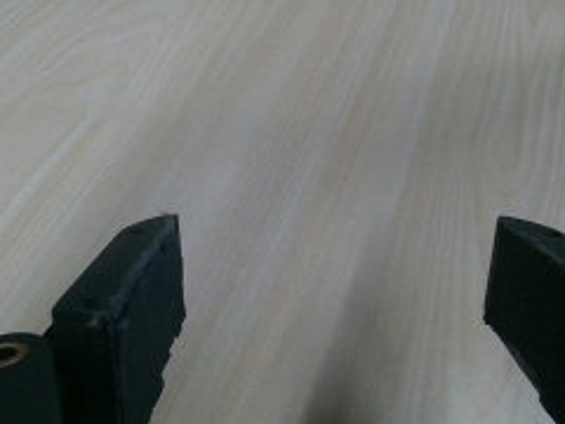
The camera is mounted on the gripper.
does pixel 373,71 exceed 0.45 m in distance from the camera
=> no
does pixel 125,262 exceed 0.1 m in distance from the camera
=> no
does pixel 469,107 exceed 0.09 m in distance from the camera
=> yes
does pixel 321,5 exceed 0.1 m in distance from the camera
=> yes
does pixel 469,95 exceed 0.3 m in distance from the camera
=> no
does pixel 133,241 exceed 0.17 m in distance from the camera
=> no
